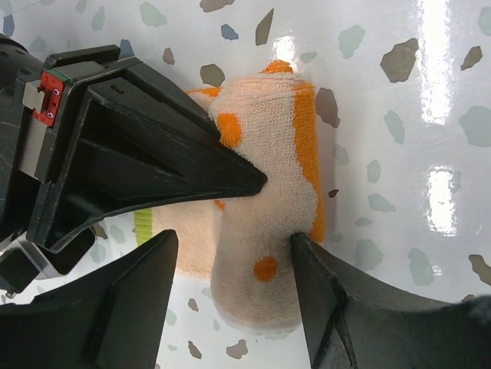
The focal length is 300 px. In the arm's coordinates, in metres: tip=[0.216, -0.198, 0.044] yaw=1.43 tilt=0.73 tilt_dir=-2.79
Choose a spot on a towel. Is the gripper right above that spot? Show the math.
Towel: at (234, 240)
Spot straight below the gripper: (233, 236)
Offset right in the image ≈ 0.000 m
Offset up in the image ≈ -0.002 m
Image right, in the arm's axes = (cos(yaw), sin(yaw)) = (cos(1.43), sin(1.43)) = (0.140, 0.990)
Image up, in the arm's axes = (-sin(yaw), cos(yaw)) = (-0.990, 0.140)
Move = offset right * image right + offset up * image up = 0.000 * (0.140, 0.990) + (-0.002) * (-0.990, 0.140) = (0.002, 0.000) m
Target = tip + move = (0.216, -0.198) + (0.002, 0.000) = (0.218, -0.198) m
Distance to move = sqrt(0.002^2 + 0.000^2) = 0.002 m
Lined up (within 0.02 m)? 0.002 < 0.02, so yes
